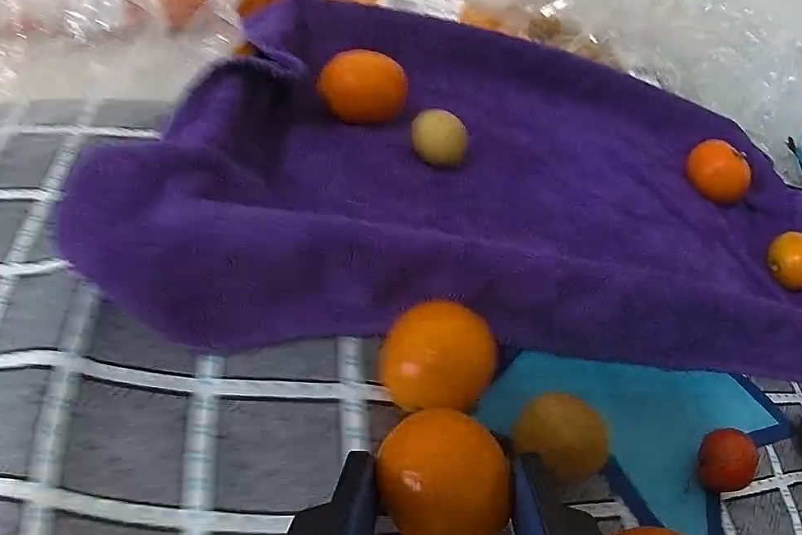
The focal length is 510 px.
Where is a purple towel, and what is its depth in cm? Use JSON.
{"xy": [270, 221], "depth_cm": 11.9}
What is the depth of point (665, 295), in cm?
15.6
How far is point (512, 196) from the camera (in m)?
0.215
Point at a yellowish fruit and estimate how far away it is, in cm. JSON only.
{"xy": [439, 137], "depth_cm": 20.0}
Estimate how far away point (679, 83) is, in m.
0.333
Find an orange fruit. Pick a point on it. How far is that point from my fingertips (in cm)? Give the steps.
Where the fingertips would meet: at (443, 470), depth: about 13.1 cm
Orange fruit: at (443, 474), depth: about 10.6 cm
Forward = object depth - fingertip depth = 10.6 - 13.1 = -2.5 cm
Right of the fingertips: about 0.0 cm
Down from the fingertips: about -0.6 cm
Straight-line distance = sqrt(forward^2 + right^2 + down^2) = sqrt((-2.5)^2 + 0.0^2 + (-0.6)^2) = 2.6 cm
